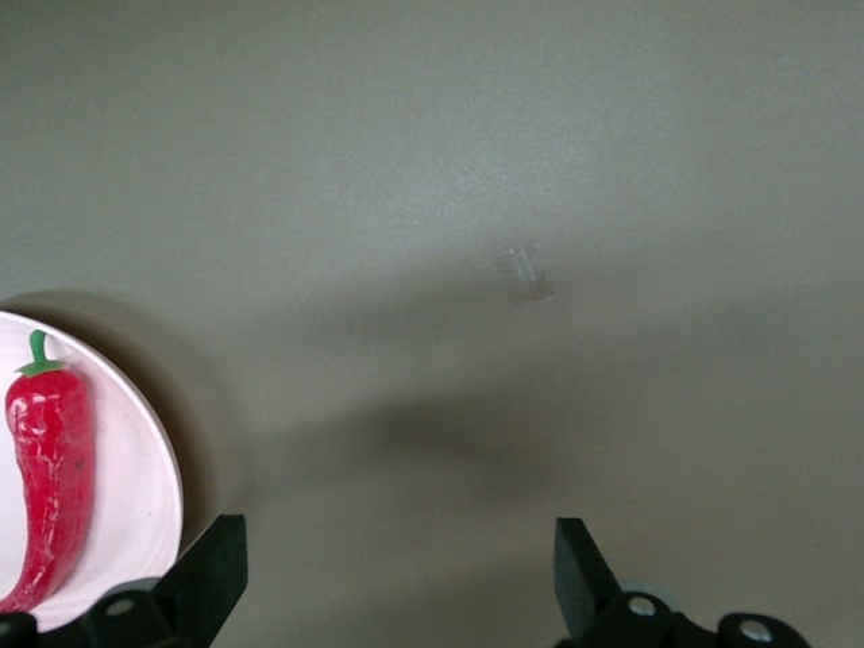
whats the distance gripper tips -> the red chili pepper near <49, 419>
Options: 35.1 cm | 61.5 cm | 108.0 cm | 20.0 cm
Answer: 20.0 cm
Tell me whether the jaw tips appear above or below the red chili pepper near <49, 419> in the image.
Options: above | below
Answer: below
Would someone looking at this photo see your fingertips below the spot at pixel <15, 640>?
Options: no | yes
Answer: no
